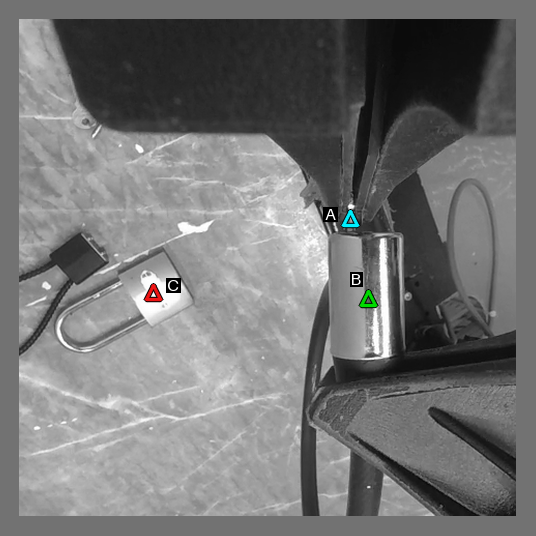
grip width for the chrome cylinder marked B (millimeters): 24
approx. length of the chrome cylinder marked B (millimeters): 40
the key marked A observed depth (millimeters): 136
